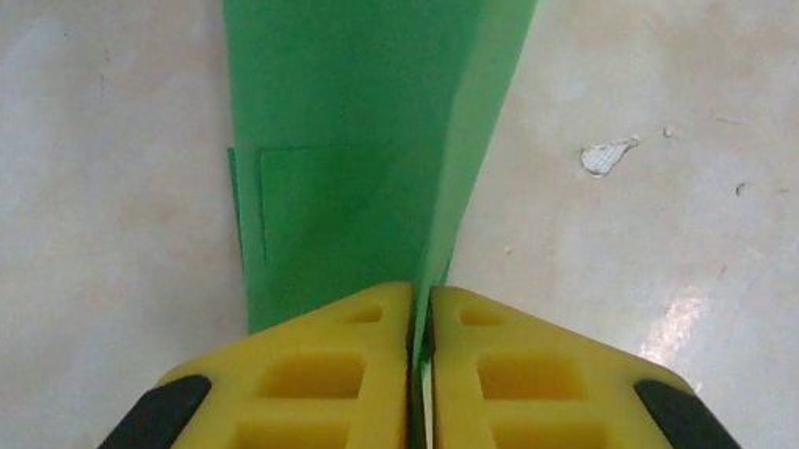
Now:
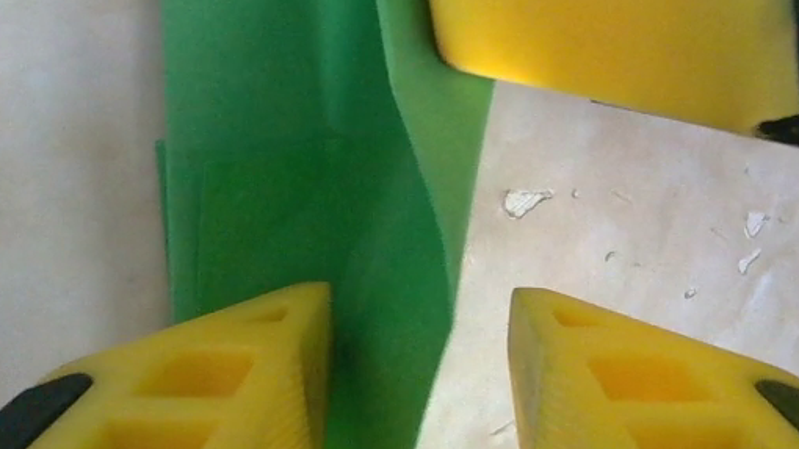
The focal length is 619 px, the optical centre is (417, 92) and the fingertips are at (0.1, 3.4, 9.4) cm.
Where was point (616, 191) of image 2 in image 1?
[721, 117]
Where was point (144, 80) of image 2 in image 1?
[192, 136]
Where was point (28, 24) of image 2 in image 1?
[82, 127]
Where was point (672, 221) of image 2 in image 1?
out of view
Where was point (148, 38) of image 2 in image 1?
[177, 107]
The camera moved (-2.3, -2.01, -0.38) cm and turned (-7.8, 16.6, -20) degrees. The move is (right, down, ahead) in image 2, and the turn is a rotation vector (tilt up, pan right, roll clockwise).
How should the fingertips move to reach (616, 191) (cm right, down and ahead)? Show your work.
Match in image 1: (721, 117)
Lens distortion: small
With the camera's turn undone = (721, 117) rotated by (7.8, -16.6, 20) degrees = (513, 99)
Shift in x = 513 - 616 = -103 px
Pixels from centre = 513 - 417 = 96 px
Depth = (focal length · move right - pixels from centre · move ahead) / shift = (619 · (-2.3) - 96 · (-0.38)) / (-103) = (-1423.7 - (-36.48)) / (-103) = -1387.22 / (-103) = 13.5 cm
Right of the camera = (x - centre x) · depth / focal length = (616 - 417) · 13.5 / 619 = 4.3 cm
Down from the camera = (y - centre y) · depth / focal length = (191 - 92) · 13.5 / 619 = 2.2 cm
From the fingertips = (right, down, depth) - fingertips = (4.3, 2.2, 13.5) - (0.1, 3.4, 9.4) = (4.2, -1.2, 4.1) cm
If I closed now, would that point be between the fingertips? no
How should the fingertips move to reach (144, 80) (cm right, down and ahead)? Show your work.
Match in image 1: (192, 136)
Lens distortion: small
With the camera's turn undone = (192, 136) rotated by (7.8, -16.6, 20) degrees = (-28, -76)
Shift in x = -28 - 144 = -172 px
Pixels from centre = -28 - 417 = -445 px
Depth = (focal length · move right - pixels from centre · move ahead) / shift = (619 · (-2.3) - (-445) · (-0.38)) / (-172) = (-1423.7 - 169.1) / (-172) = -1592.8 / (-172) = 9.3 cm
Right of the camera = (x - centre x) · depth / focal length = (144 - 417) · 9.3 / 619 = -4.1 cm
Down from the camera = (y - centre y) · depth / focal length = (80 - 92) · 9.3 / 619 = -0.2 cm
From the fingertips = (right, down, depth) - fingertips = (-4.1, -0.2, 9.3) - (0.1, 3.4, 9.4) = (-4.2, -3.6, -0.1) cm
If I closed now, would that point be between the fingertips? no
